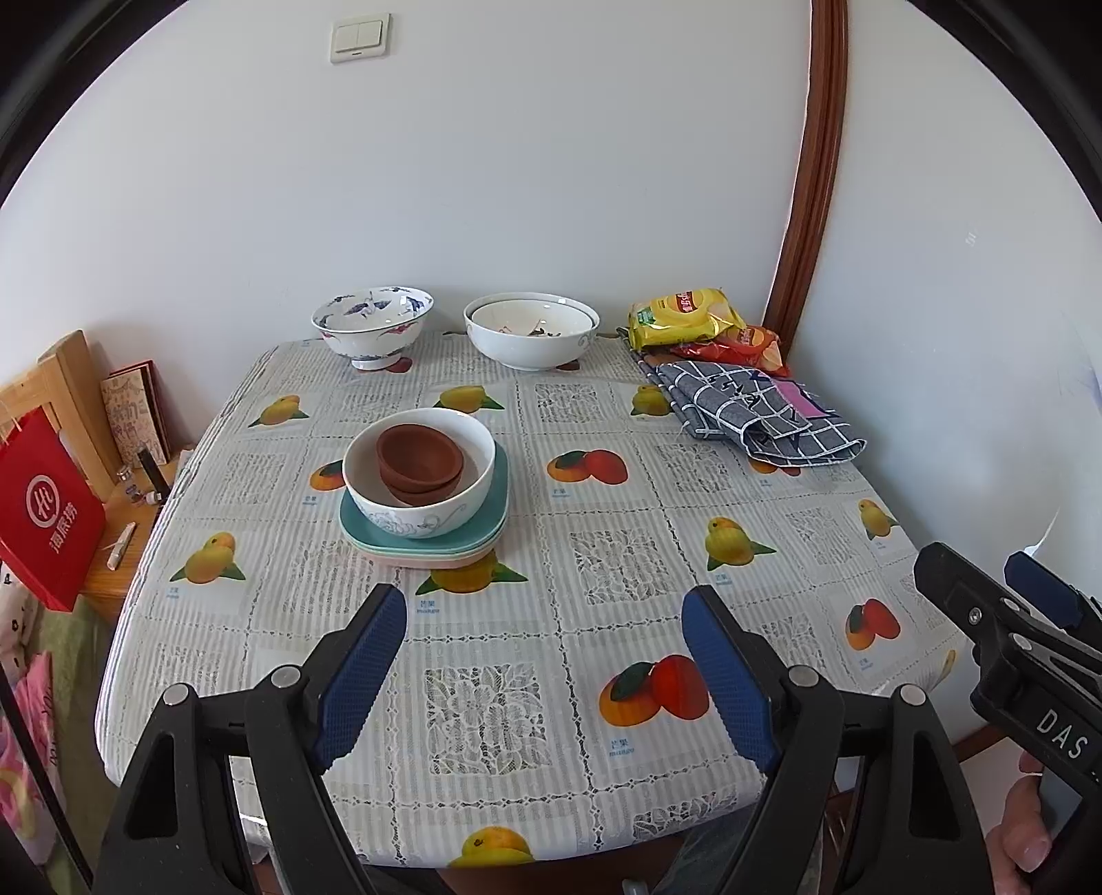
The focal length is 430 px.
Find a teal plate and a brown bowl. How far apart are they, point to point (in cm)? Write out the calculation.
Teal plate: at (487, 520), depth ≈ 32.3 cm
Brown bowl: at (419, 458), depth ≈ 34.5 cm
Difference in the image plane ≈ 7.9 cm
Depth difference = 34.5 - 32.3 = 2.2 cm
Distance = sqrt(difference in the image plane^2 + depth difference^2) = sqrt(7.9^2 + 2.2^2) = 8.2 cm
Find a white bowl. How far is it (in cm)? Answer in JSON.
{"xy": [384, 511], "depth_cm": 28.2}
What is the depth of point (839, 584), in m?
0.346
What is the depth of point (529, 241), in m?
0.618
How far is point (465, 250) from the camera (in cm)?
61.1
